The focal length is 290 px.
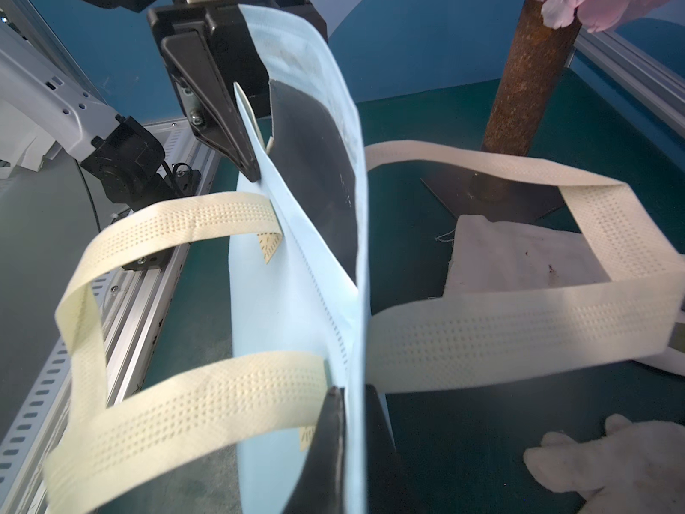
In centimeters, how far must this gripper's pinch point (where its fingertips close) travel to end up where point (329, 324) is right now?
2.5

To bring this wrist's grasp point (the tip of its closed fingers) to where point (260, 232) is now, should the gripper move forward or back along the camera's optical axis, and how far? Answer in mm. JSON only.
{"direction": "forward", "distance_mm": 41}

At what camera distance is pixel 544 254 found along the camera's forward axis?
35.5 centimetres

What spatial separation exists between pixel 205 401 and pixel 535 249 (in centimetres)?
39.2

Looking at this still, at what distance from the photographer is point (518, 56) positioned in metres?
0.27

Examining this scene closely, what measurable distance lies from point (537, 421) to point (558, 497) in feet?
0.17

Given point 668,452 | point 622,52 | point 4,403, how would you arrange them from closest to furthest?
point 668,452, point 4,403, point 622,52

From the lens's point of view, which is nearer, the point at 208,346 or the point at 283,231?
the point at 283,231

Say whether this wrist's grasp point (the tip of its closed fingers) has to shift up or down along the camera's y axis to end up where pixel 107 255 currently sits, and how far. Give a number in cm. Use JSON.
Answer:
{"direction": "up", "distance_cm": 4.6}

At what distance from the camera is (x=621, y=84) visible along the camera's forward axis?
17.37 inches

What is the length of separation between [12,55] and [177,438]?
0.42m

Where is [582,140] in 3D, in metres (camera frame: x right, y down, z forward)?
(0.390, -0.177, 0.466)

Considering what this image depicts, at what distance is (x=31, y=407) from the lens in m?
0.35

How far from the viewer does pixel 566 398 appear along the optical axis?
0.934 feet

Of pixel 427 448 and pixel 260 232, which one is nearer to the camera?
pixel 260 232

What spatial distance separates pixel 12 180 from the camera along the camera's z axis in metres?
0.64

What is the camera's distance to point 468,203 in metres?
0.42

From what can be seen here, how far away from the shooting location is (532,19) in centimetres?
24.5

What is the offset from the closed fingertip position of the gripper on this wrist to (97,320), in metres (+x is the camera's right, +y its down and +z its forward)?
(-0.132, -0.014, 0.058)

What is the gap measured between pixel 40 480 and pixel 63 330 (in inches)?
11.64

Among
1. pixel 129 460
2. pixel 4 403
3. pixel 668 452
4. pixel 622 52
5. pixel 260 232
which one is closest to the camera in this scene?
pixel 129 460

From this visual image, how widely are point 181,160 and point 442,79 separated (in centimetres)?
57.2

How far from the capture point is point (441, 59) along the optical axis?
57.4 centimetres

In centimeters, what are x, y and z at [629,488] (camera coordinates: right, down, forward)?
(22.4, 16.9, 24.0)

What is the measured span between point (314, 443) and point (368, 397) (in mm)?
17

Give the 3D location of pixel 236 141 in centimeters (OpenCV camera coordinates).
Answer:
(-5.2, -5.3, 13.8)

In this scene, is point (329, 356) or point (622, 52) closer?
point (329, 356)
